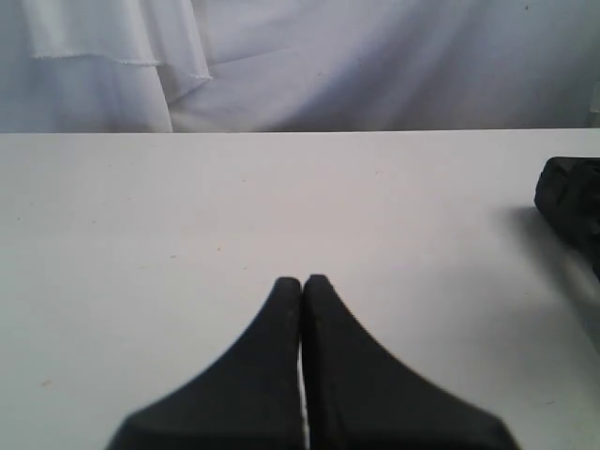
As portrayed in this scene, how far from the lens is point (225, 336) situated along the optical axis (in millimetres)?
349

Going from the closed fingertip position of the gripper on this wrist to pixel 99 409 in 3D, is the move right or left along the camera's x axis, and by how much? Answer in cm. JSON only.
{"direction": "left", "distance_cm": 13.0}

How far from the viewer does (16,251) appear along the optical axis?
44.7cm

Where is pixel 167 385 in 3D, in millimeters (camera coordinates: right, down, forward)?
(-88, 122, 314)

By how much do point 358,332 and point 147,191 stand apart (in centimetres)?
49.0

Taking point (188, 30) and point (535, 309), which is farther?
point (188, 30)

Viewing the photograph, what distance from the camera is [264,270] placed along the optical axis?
1.351ft

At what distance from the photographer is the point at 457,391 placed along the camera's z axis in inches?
11.97

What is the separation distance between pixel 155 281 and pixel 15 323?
0.108m

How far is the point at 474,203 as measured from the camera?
0.497 m

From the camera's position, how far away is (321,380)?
0.237 feet

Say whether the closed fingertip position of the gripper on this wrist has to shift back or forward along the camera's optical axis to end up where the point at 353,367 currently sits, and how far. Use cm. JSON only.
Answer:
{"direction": "back", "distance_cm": 4.6}

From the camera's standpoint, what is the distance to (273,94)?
0.879 meters

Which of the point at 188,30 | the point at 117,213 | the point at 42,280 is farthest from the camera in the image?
the point at 188,30

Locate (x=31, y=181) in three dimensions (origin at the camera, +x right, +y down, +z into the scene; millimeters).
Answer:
(-326, -28, 569)

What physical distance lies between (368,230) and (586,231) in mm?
183

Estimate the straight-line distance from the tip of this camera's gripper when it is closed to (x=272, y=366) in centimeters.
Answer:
4.7

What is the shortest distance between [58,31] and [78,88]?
0.331 feet

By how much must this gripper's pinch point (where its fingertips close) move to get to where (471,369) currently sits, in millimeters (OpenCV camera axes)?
(116, 81, 198)

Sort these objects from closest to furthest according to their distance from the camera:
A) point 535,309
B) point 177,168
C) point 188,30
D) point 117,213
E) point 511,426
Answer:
point 511,426 → point 535,309 → point 117,213 → point 177,168 → point 188,30

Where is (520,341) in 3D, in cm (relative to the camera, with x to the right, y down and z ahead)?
(16.1, 10.0, 33.8)

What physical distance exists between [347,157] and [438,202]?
0.479 ft

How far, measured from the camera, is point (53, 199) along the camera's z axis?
530 mm

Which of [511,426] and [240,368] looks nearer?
[240,368]

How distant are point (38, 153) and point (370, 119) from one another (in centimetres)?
56.7

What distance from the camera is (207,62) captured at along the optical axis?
2.817 ft

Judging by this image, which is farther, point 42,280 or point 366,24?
point 366,24
